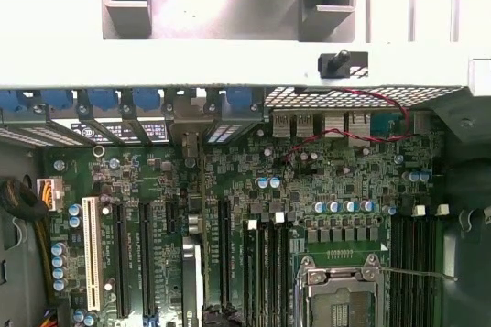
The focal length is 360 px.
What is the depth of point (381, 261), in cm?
29.8
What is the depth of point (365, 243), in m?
0.296
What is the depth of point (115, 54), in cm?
12.8
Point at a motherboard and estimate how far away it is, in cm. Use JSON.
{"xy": [263, 230], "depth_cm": 28.5}
